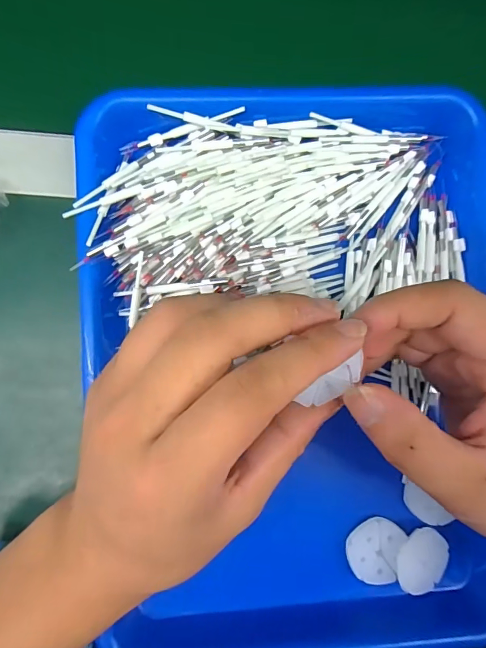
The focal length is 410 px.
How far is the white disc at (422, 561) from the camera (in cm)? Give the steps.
Edge pixels: (422, 527), (422, 594)
Actual span ≈ 4.1 cm
Span in pixels = 594 − 527 = 67 px
Distance from the camera = focal length × actual span / span in pixels = 410 × 4.1 / 67 = 25.1 cm
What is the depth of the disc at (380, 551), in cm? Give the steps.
Edge pixels: (376, 516), (376, 585)
Actual span ≈ 4.2 cm
Span in pixels = 585 − 516 = 69 px
Distance from the camera = focal length × actual span / span in pixels = 410 × 4.2 / 69 = 25.0 cm
